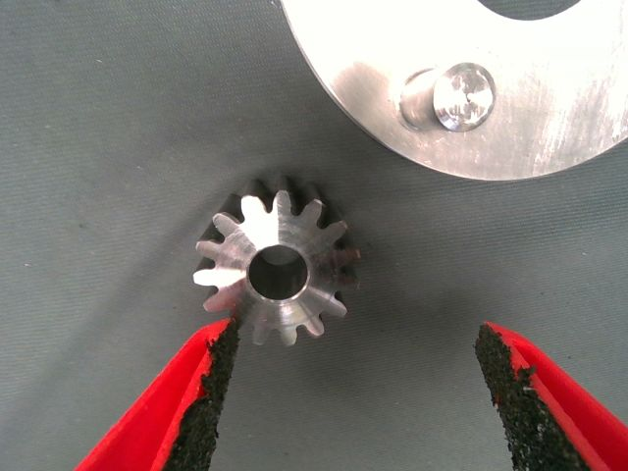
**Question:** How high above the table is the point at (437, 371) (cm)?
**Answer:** 0.0 cm

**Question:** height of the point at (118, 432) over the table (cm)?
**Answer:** 5.7 cm

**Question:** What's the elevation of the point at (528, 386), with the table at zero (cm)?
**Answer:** 5.1 cm

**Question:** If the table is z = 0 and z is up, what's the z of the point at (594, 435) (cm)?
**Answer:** 6.3 cm

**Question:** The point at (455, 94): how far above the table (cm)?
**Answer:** 2.9 cm

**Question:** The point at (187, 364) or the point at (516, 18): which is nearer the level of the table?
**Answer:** The point at (516, 18)

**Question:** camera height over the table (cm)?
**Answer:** 10.9 cm

